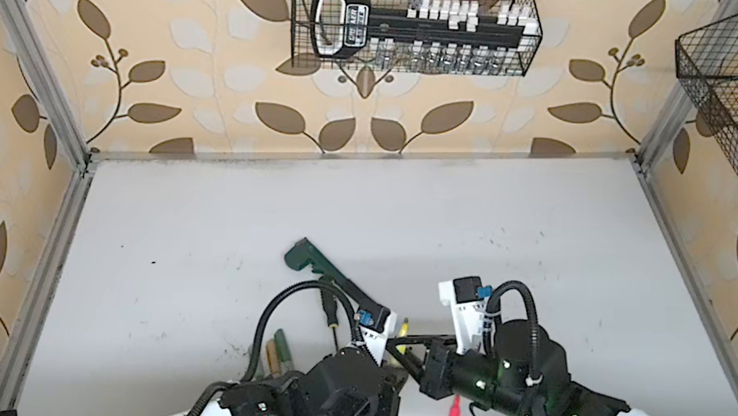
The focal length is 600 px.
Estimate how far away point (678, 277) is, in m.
1.042
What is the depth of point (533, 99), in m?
1.151
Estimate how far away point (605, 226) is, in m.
1.121
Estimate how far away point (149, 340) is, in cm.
97.5
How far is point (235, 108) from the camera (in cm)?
117.2
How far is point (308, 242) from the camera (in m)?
1.075
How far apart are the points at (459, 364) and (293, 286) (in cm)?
21.7
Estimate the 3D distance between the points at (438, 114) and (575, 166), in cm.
31.5
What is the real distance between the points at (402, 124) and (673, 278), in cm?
56.6
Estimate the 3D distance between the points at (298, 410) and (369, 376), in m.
0.078
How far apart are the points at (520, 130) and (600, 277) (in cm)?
33.9
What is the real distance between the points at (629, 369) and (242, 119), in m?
0.817
